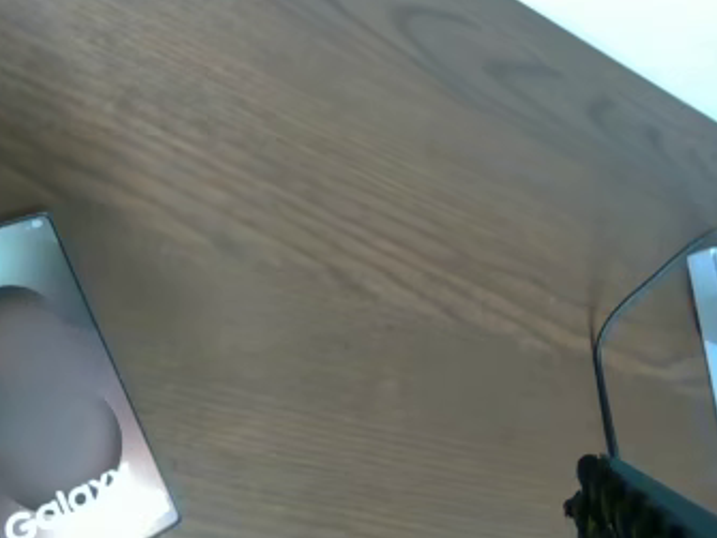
**Not the pixel distance, the real one: how far is the surface at (x=491, y=461) from the surface at (x=108, y=496)? In centimeters, please. Leave out the unit.**
25.5

**Does the camera see the surface at (x=343, y=333) at a greater distance than the surface at (x=611, y=290)? Return a boolean.**
False

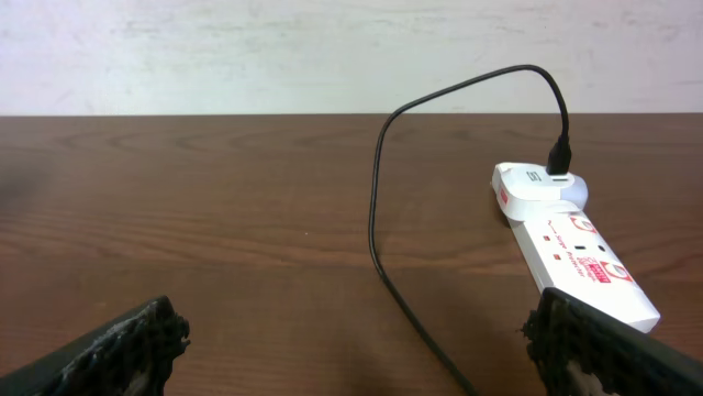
**Not the pixel distance, the real one: how far is the surface at (x=322, y=271) from the surface at (x=218, y=277)? In centimeters, please. Leave out the unit.**
9.2

**Does the camera see the surface at (x=218, y=277) at a greater distance than the surface at (x=476, y=44)? Return a boolean.**
False

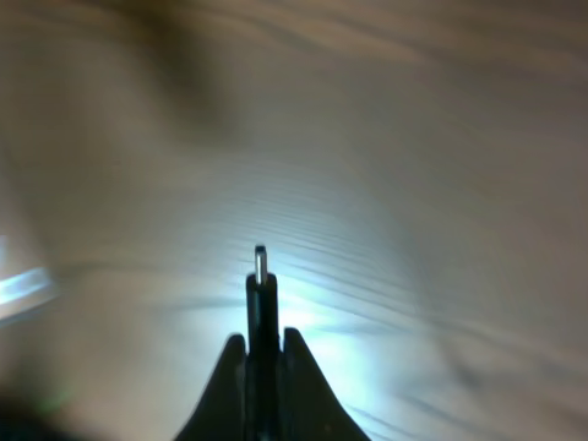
**Not the pixel distance, the real one: how far is the surface at (x=457, y=23) from the surface at (x=158, y=72)? In centimeters, please. Leave out the unit.**
19.9

**Does the camera see the surface at (x=484, y=312) at a greater distance than the surface at (x=75, y=376)? Return a boolean.**
False

